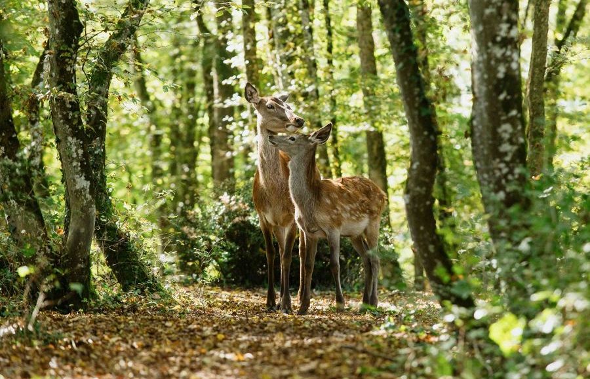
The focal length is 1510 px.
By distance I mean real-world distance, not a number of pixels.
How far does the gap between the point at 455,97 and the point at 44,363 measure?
99.3ft

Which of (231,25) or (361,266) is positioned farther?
(231,25)

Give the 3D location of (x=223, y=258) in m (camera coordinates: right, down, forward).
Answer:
(-1.25, 1.21, 26.22)

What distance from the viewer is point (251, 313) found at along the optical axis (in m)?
19.4

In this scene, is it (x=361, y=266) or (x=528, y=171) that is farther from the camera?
(x=361, y=266)

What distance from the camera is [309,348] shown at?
42.0ft

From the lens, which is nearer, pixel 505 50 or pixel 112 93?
pixel 505 50

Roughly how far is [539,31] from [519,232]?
11.2m

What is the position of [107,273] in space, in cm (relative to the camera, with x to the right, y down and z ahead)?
(-247, 110, 1983)

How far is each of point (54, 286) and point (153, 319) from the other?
114 centimetres

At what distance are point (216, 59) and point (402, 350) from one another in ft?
92.3

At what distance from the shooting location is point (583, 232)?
11.4 metres

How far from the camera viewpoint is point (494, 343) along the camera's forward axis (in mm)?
11586

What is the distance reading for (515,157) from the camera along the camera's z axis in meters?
12.2

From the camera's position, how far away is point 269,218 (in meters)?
21.0

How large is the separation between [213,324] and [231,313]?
300 cm

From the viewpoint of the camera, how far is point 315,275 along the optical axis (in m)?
27.3

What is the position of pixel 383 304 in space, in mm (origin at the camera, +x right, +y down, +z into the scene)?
(1371, 1781, 23250)

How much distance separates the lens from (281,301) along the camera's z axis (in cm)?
2061

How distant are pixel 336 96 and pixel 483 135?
75.2ft

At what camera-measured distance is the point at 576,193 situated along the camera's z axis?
41.0 ft

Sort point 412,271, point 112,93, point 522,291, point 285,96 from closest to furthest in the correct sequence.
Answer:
point 522,291
point 112,93
point 285,96
point 412,271

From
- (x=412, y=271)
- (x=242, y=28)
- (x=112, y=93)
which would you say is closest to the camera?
(x=112, y=93)
